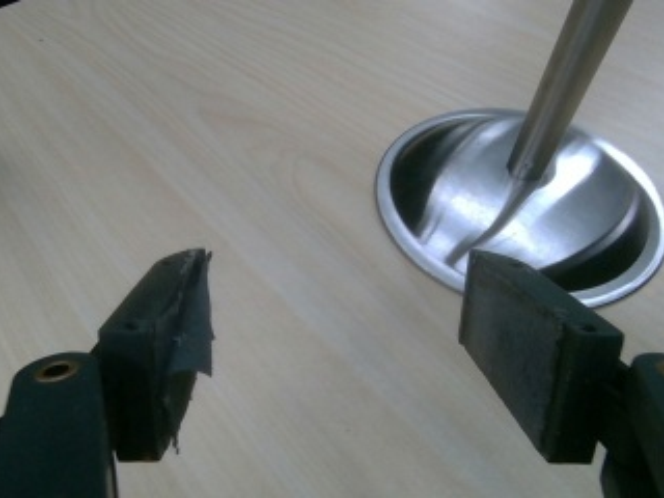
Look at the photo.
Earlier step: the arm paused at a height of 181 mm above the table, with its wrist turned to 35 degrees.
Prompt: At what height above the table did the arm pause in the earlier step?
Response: The arm paused at 181 mm above the table.

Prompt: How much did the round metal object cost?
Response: Can't tell from the photo.

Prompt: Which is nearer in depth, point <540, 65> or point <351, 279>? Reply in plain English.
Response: When point <540, 65> and point <351, 279> are compared by distance to the camera, the closer is point <351, 279>.

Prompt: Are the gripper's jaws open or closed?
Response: They are open.

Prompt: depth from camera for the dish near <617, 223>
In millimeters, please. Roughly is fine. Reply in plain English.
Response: As far as I can tell, the dish near <617, 223> is 237 millimetres from the camera.

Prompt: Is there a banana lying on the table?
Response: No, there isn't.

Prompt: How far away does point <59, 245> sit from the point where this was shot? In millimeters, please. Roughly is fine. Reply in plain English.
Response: As far as I can tell, point <59, 245> is 235 millimetres from the camera.

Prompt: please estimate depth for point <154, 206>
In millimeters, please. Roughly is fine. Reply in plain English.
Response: The image puts point <154, 206> at a depth of 252 millimetres.

